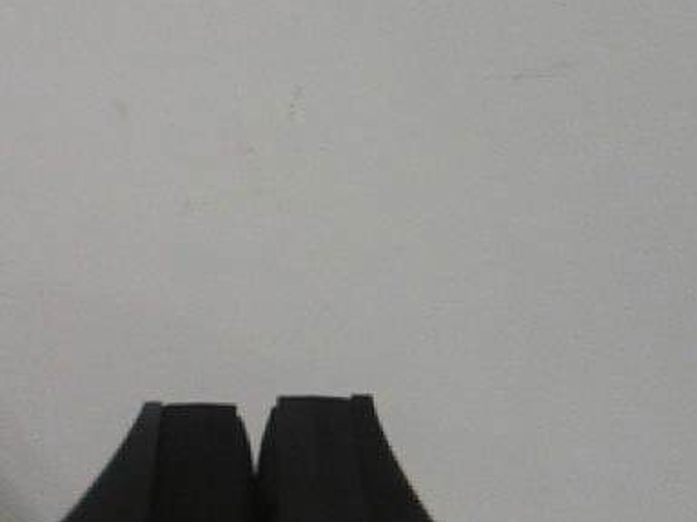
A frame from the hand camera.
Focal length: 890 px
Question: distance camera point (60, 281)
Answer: 83.1cm.

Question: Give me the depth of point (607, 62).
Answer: 91.4cm.

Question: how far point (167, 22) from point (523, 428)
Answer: 52.0cm.

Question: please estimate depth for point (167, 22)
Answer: 85.6cm.

